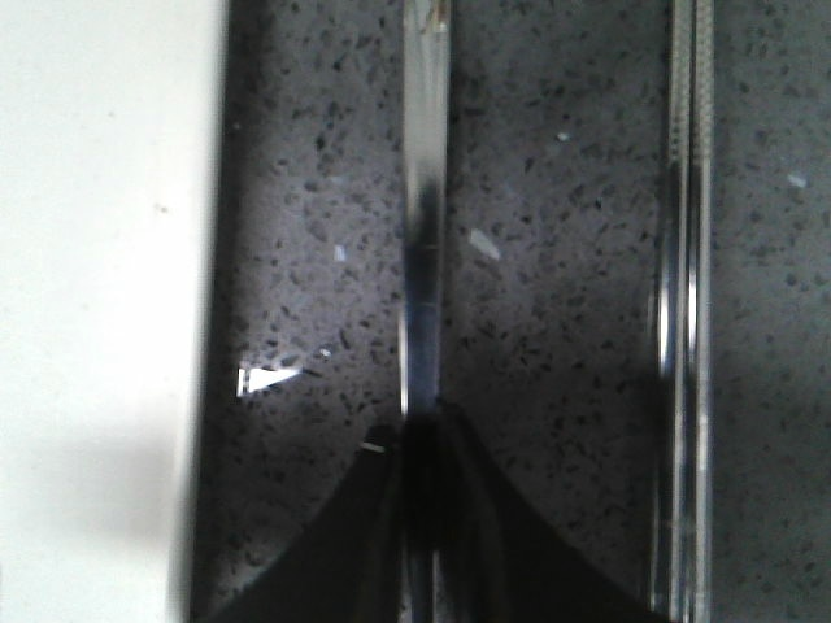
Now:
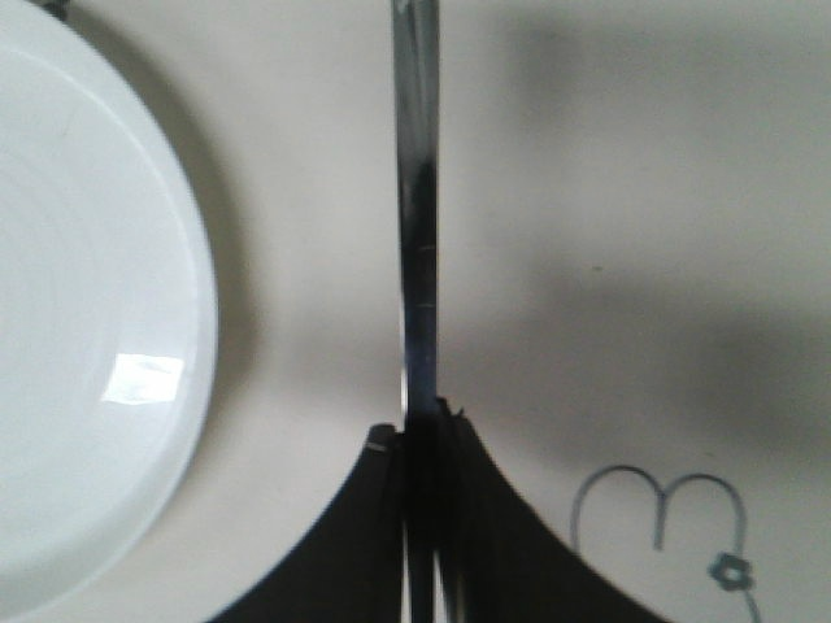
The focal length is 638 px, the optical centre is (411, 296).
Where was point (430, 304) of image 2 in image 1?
moved
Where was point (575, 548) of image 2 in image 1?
out of view
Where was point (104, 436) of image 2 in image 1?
out of view
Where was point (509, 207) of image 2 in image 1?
out of view
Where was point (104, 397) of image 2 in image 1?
out of view
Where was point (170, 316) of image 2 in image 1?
out of view
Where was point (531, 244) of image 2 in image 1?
out of view
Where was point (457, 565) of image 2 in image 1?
on the gripper
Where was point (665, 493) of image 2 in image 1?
out of view
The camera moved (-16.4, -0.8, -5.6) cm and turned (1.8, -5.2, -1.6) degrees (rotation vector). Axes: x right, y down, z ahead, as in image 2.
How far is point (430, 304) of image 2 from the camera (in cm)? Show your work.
Same point in image 1: it moved, so can't triangulate
Depth by eye ≈ 10.5 cm
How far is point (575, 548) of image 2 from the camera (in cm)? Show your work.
Same point in image 1: out of view, so can't triangulate
Depth by eye ≈ 18.8 cm
